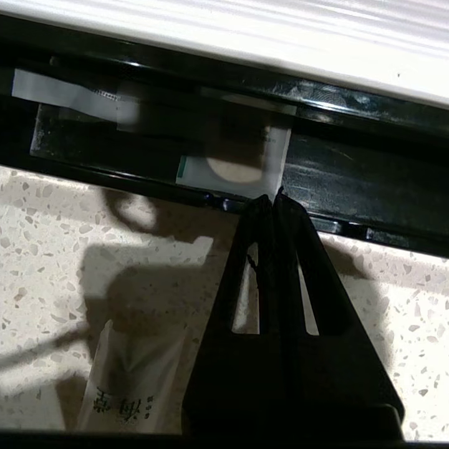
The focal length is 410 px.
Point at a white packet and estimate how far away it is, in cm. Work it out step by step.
Location: (135, 363)
Edge pixels: (90, 371), (171, 389)
Size in pixels = sqrt((171 - 90)^2 + (389 - 371)^2) = 83 px
Actual size ≈ 3.1 cm
Depth = focal length * actual size / size in pixels = 410 * 3.1 / 83 = 15.3 cm
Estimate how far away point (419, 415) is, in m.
0.17
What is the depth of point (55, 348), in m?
0.16
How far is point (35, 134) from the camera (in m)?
0.15
